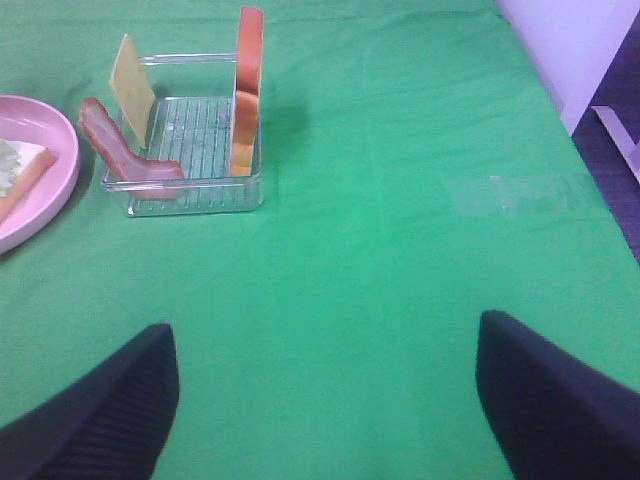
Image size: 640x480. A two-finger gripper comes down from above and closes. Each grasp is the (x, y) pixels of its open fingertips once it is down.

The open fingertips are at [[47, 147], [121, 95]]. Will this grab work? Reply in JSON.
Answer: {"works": false, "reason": "slips"}

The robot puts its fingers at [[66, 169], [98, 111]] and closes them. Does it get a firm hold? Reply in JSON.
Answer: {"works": false, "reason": "slips"}

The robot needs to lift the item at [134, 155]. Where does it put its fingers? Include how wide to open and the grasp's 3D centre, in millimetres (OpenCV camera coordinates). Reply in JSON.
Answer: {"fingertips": [[183, 215], [188, 157]], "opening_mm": 74, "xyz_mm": [-123, -34, 464]}

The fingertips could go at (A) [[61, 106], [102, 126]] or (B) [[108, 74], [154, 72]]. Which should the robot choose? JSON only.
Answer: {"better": "B", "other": "misses"}

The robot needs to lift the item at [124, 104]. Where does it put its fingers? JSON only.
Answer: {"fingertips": [[109, 69], [152, 84]]}

